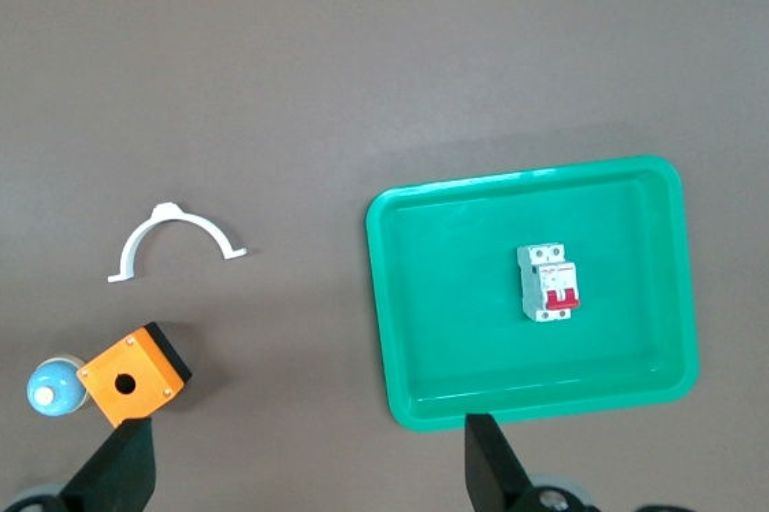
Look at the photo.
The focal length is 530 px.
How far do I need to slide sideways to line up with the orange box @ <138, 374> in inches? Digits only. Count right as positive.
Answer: -8
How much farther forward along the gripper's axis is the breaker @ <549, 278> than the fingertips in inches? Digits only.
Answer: 14
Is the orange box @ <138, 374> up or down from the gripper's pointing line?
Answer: down
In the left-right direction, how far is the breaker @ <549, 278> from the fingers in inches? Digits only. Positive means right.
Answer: +8
